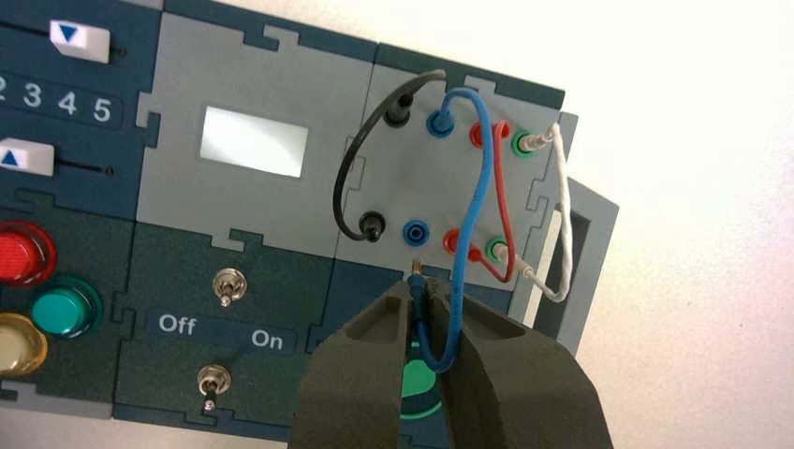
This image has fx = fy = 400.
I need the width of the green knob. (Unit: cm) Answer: 2.7
